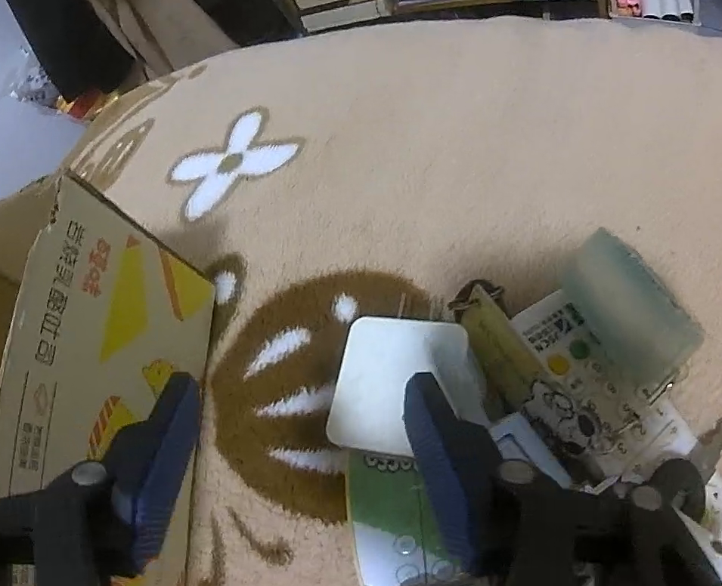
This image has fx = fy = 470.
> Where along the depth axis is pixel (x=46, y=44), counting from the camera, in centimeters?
Approximately 73.6 centimeters
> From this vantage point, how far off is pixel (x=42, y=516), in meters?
Approximately 0.057 meters
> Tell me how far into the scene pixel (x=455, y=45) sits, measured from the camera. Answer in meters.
Approximately 0.277 meters
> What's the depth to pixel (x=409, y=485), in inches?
Approximately 6.6 inches
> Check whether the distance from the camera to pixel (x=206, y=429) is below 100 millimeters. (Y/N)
N
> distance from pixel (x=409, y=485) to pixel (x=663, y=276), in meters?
Approximately 0.134 meters
